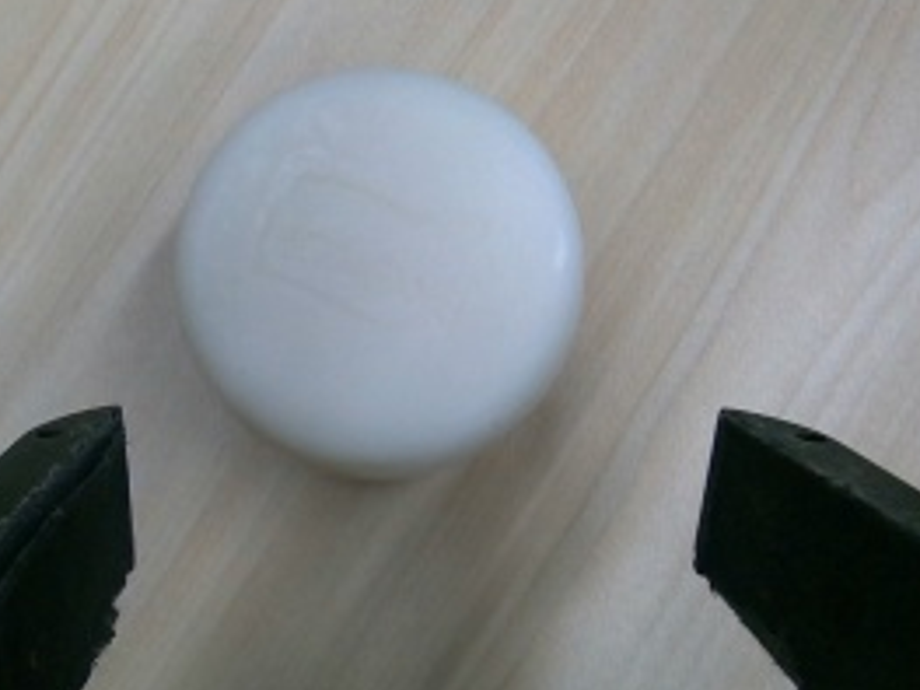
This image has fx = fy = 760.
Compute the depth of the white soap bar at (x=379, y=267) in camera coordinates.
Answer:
11.3 cm.
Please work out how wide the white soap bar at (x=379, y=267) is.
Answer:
6.2 cm.
